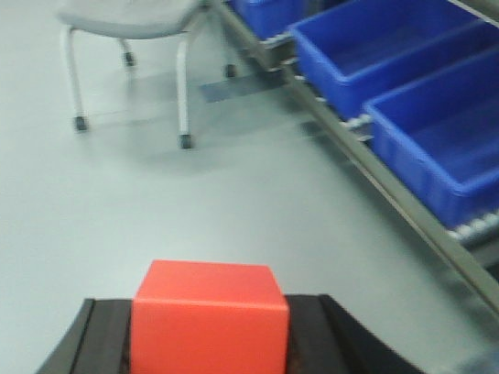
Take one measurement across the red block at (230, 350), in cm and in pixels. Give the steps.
Actual size ≈ 3.5 cm
Opposite edges: (131, 350), (285, 350)
Size in pixels = 285 − 131 = 154 px
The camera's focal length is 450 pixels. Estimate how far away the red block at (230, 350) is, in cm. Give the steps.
Distance from the camera = focal length × actual size / size in pixels = 450 × 3.5 / 154 = 10.2 cm
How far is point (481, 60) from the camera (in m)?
1.21
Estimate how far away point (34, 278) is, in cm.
131.7
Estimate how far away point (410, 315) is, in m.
1.17
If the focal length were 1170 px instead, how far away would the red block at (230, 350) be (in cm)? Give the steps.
Distance from the camera = focal length × actual size / size in pixels = 1170 × 3.5 / 154 = 26.6 cm
